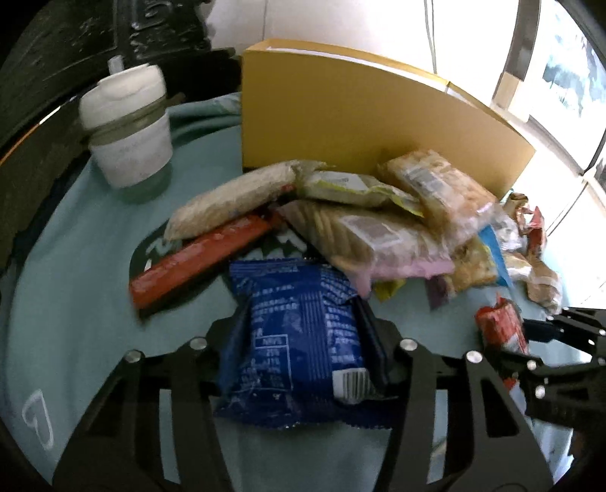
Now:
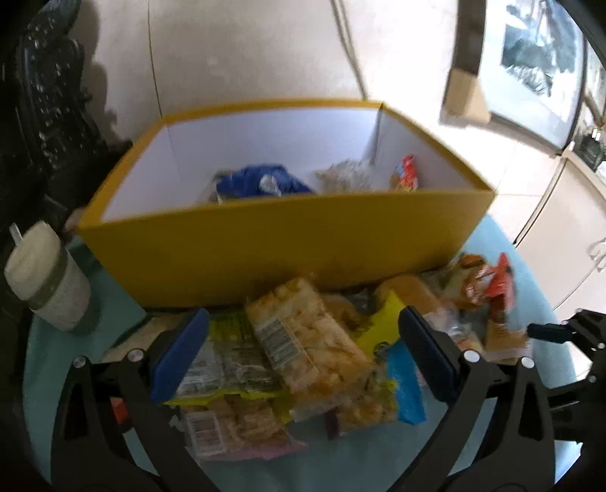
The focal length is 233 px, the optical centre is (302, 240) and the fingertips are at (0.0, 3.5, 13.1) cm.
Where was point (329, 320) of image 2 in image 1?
[460, 172]
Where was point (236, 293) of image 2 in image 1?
[364, 157]
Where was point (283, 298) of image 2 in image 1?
[419, 157]
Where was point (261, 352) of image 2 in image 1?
[408, 188]
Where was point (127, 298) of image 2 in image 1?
[214, 167]
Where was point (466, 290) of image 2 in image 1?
[516, 214]
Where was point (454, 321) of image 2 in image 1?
[516, 233]
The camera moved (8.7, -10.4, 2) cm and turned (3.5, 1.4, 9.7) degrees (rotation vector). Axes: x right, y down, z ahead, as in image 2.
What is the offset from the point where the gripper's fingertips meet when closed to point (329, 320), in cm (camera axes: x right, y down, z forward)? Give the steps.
Match in image 1: (460, 172)
Lens distortion: too large to triangulate
Depth by eye ≈ 12.3 cm
Right of the camera ≈ 1.5 cm
Down from the camera ≈ 4.4 cm
Offset = (right, down, depth) - fingertips = (1.5, 4.4, 12.3) - (0.0, 3.5, 13.1) = (1.5, 0.9, -0.8) cm
Between the fingers? yes
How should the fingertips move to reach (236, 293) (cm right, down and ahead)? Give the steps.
Match in image 1: (364, 157)
Lens distortion: small
With the camera's turn undone = (364, 157) rotated by (-3.5, -1.4, -9.7) degrees = (343, 165)
Disparity in y = 165 - 293 = -128 px
Pixels from centre = 165 - 240 = -75 px
Depth = (focal length × move down - pixels from centre × move ahead) / disparity = (233 × (-10.4) - (-75) × 2) / (-128) = (-2423.2 - (-150)) / (-128) = -2273.2 / (-128) = 17.8 cm
Right of the camera ≈ -5.2 cm
Down from the camera ≈ 4.2 cm
Offset = (right, down, depth) - fingertips = (-5.2, 4.2, 17.8) - (0.0, 3.5, 13.1) = (-5.2, 0.7, 4.7) cm
Between the fingers? no
